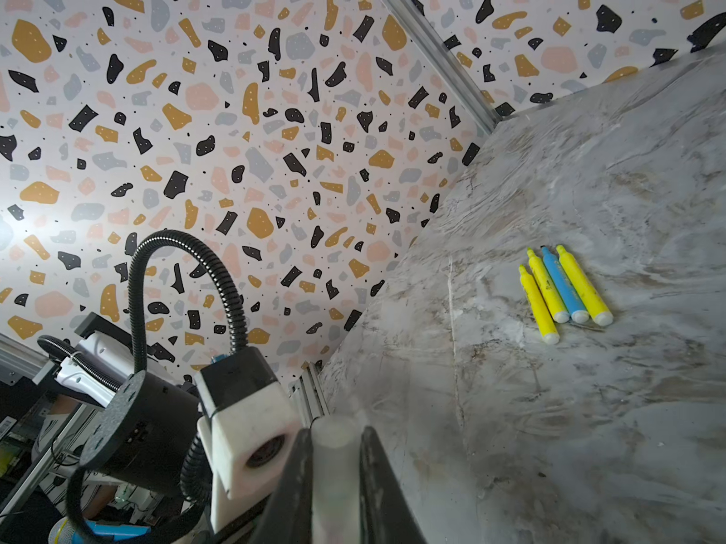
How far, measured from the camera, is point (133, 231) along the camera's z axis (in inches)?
23.65

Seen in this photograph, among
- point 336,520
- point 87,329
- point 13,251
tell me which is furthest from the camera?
point 13,251

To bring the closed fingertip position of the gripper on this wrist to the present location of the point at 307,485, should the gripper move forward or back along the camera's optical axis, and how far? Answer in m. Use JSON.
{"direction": "back", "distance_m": 0.024}

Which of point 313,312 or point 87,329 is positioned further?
point 313,312

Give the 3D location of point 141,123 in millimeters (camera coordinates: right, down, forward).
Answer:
(-447, -282, 576)

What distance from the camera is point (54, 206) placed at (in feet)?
1.797

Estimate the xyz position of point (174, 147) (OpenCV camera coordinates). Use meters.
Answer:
(-0.395, -0.244, 0.602)

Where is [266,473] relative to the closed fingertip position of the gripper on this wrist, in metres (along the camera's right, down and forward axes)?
(-0.031, 0.029, 0.030)

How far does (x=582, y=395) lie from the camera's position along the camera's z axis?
1.000 feet

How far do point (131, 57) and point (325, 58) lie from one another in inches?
15.15

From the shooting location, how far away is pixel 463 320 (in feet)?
1.538

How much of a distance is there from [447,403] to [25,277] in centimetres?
80.1

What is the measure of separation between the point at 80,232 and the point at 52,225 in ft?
0.156

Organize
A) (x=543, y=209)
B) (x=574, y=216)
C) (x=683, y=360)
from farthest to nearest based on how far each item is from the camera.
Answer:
(x=543, y=209) > (x=574, y=216) > (x=683, y=360)

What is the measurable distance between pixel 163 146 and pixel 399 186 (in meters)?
0.531

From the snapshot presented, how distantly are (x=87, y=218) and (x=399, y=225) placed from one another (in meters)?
0.680

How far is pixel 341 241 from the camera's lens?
29.31 inches

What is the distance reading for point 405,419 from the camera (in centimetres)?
44.3

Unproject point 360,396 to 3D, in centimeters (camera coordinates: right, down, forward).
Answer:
(-0.8, 20.8, 55.0)

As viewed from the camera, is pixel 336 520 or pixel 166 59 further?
pixel 166 59

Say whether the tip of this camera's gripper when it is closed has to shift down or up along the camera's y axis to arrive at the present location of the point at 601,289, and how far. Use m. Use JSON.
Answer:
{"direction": "up", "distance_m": 0.033}

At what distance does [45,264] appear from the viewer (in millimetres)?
555

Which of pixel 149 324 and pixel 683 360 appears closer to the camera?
pixel 683 360

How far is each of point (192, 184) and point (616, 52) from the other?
791 mm

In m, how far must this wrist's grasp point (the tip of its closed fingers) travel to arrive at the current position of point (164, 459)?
0.154

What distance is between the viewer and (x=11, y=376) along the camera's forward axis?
621mm

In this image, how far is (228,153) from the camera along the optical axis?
0.637 meters
